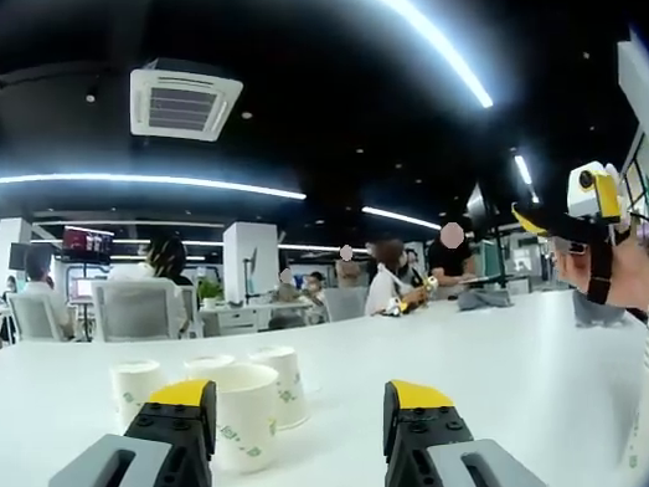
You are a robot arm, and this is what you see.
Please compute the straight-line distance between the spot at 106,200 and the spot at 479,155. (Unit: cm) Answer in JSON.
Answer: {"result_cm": 643.3}
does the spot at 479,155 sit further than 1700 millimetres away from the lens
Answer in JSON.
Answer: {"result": true}
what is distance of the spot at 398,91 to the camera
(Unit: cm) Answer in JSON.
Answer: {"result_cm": 220.9}
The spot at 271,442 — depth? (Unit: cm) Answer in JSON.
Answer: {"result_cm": 15.8}
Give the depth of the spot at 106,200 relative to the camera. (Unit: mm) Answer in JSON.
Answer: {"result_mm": 3683}
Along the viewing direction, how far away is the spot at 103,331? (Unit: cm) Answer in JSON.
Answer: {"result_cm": 87.2}
